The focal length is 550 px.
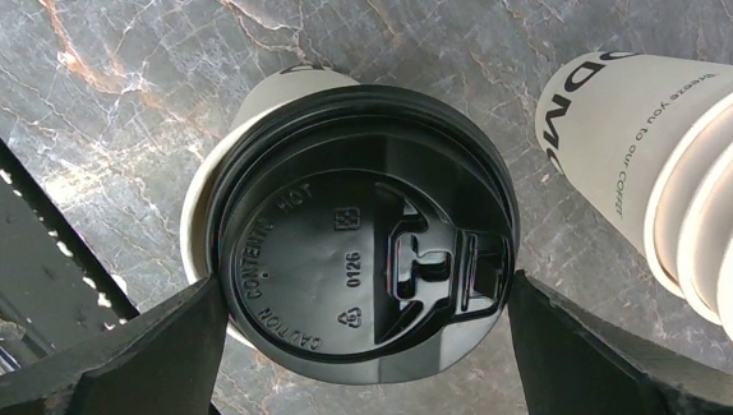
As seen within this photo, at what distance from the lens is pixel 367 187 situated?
0.459ft

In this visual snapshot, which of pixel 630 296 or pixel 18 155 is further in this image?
pixel 630 296

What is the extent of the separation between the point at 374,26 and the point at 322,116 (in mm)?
125

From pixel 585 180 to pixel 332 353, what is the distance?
138mm

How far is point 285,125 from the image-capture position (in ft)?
0.453

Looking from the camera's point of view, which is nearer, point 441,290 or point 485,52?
point 441,290

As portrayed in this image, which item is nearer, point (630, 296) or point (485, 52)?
point (485, 52)

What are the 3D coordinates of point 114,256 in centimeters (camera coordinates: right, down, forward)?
(-12.3, 2.4, 26.9)

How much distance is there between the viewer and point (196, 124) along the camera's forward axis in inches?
9.88

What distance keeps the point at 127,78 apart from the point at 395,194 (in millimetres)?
154

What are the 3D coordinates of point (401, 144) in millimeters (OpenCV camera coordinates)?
(9, -15, 136)

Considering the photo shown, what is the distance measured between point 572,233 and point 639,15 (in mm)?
120

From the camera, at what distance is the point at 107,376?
82 mm

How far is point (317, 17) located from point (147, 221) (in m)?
0.125

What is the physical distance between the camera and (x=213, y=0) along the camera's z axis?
0.758 ft

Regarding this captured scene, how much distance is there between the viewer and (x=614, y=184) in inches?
8.13

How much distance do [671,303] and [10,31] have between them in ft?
1.296

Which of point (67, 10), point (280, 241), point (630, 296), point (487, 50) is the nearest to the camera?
point (280, 241)

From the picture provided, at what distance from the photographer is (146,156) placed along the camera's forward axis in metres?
0.252

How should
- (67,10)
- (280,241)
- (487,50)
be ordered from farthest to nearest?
1. (487,50)
2. (67,10)
3. (280,241)

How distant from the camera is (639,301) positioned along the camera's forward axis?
355 mm

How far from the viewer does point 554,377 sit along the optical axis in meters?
0.110

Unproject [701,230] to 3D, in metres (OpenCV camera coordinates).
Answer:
(0.101, 0.007, 0.164)
